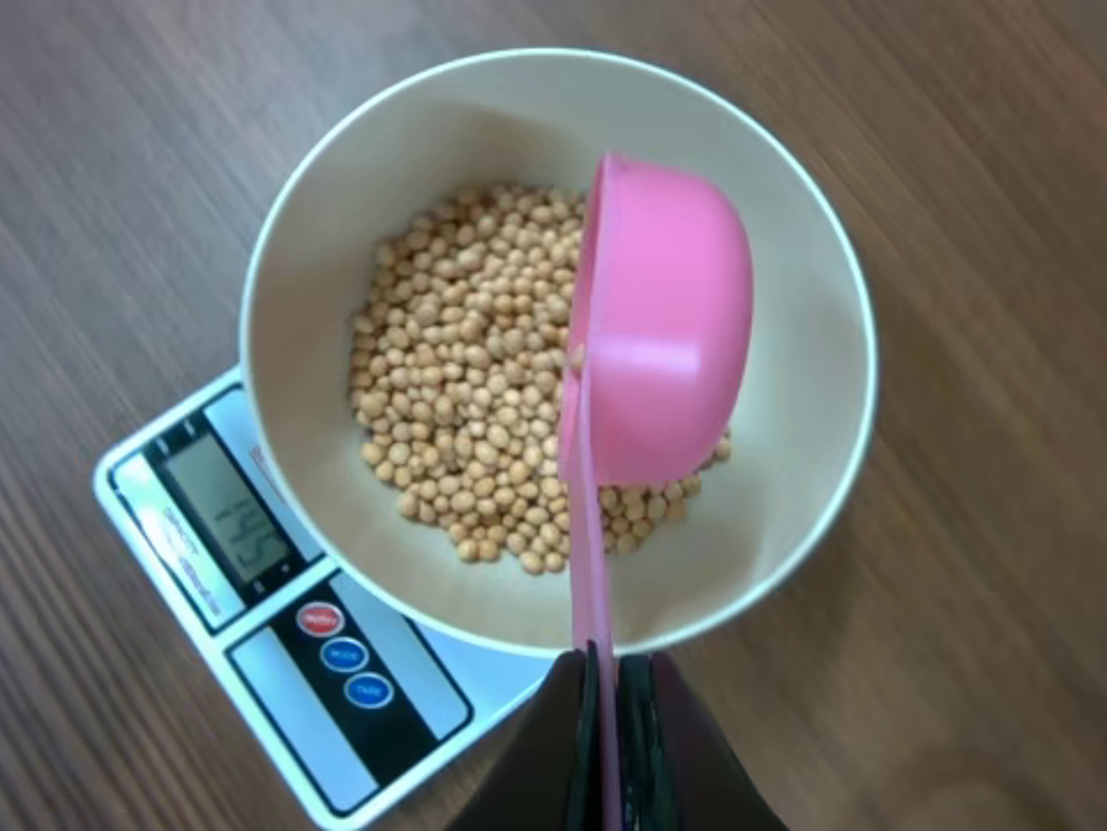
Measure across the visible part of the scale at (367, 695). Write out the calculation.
Actual size ≈ 15.2 cm
Edge pixels: (177, 408), (446, 760)
Size in pixels = √((446 - 177)² + (760 - 408)²) = 443 px
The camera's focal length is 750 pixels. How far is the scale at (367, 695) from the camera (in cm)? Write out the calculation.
Distance from the camera = focal length · actual size / size in pixels = 750 · 15.2 / 443 = 25.7 cm
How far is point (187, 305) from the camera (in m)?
0.284
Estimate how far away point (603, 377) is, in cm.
13.3
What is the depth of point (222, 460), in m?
0.255
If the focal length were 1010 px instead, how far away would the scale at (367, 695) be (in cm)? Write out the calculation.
Distance from the camera = focal length · actual size / size in pixels = 1010 · 15.2 / 443 = 34.7 cm
